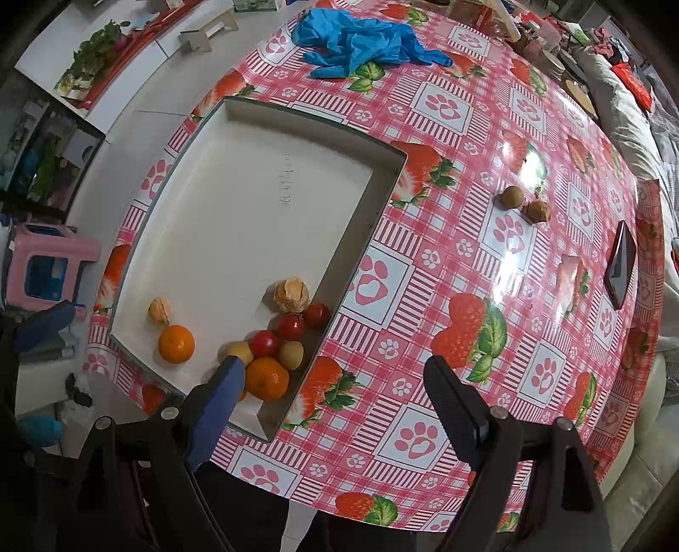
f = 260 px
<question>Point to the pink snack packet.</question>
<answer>not in this picture</answer>
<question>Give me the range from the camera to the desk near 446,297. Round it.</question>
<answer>24 centimetres</answer>
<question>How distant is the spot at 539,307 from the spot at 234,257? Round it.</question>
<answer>34 centimetres</answer>
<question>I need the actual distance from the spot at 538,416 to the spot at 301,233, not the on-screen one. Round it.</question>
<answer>36 centimetres</answer>
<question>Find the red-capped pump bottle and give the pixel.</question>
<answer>red-capped pump bottle not visible</answer>
